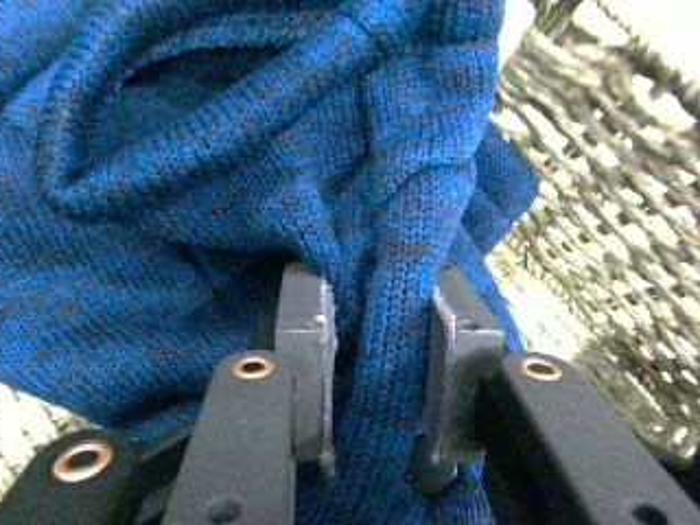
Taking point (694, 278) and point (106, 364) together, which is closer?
point (106, 364)

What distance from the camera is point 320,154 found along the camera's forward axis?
0.10m

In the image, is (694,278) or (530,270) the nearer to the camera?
(694,278)

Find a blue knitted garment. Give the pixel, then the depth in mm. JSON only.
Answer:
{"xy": [191, 165], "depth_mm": 88}

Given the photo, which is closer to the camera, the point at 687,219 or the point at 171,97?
the point at 171,97

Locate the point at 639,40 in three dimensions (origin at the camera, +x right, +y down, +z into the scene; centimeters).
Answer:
(6.4, -4.9, 10.8)

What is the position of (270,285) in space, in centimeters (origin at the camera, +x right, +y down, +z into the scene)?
(-1.9, 0.5, 11.0)

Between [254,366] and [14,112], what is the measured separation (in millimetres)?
82

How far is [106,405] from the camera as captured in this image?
0.312 feet

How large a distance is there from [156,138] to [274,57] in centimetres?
2.9

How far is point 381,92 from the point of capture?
0.10 meters

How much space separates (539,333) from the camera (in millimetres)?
205

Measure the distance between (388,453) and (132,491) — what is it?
47 millimetres

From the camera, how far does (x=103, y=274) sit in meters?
0.10

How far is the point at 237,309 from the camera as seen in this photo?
0.11 meters

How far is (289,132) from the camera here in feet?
0.31

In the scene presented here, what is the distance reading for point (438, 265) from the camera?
9.0 centimetres
